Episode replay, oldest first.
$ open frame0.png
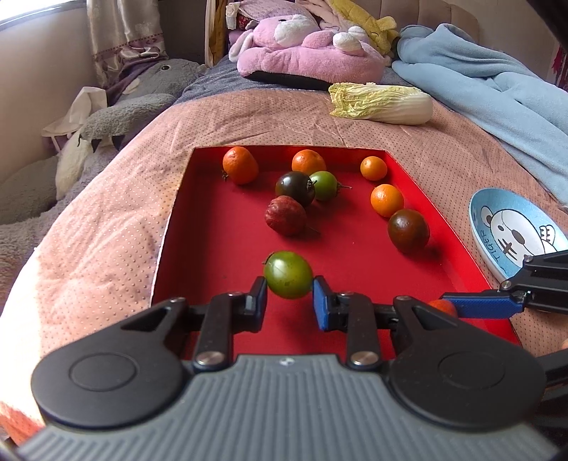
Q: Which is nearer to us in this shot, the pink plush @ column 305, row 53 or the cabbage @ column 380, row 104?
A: the cabbage
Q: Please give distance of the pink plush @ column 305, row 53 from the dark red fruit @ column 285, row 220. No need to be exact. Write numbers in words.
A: four hundred sixty-nine millimetres
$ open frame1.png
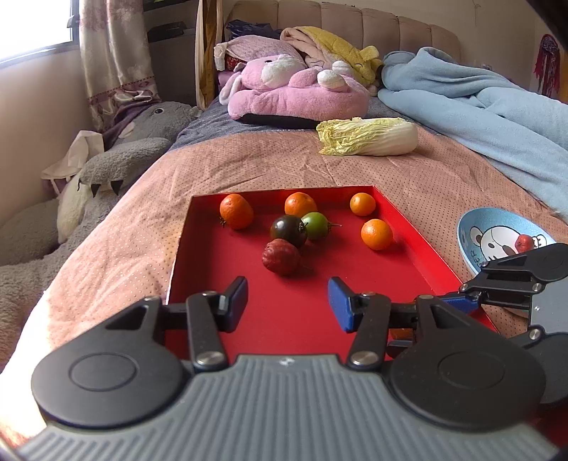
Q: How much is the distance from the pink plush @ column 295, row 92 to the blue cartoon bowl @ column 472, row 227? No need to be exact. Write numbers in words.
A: four hundred sixty-eight millimetres
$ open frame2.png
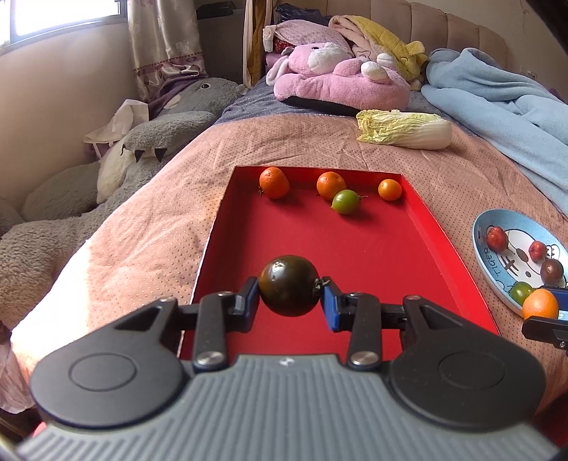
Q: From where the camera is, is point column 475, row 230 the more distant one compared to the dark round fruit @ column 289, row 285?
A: yes
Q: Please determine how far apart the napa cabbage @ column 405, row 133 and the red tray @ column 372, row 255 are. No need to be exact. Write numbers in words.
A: three hundred twenty-two millimetres
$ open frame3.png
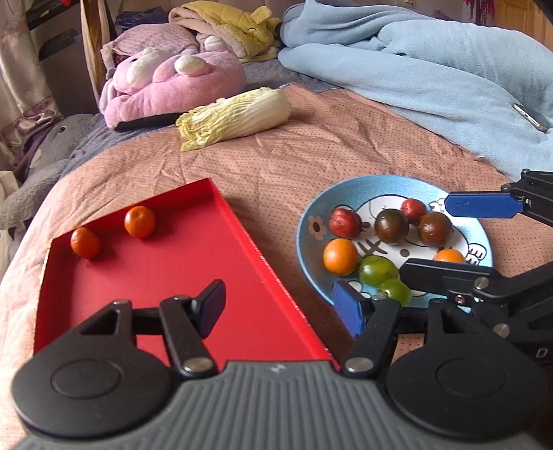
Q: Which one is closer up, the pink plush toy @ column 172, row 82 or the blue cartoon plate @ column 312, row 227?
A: the blue cartoon plate
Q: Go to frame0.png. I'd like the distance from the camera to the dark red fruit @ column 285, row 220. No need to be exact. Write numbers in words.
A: two hundred sixteen millimetres
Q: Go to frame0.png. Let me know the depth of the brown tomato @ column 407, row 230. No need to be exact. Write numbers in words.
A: two hundred five millimetres
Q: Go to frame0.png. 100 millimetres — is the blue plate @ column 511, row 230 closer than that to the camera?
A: no
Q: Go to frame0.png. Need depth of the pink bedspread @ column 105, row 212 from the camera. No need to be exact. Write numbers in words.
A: two hundred thirty-seven millimetres
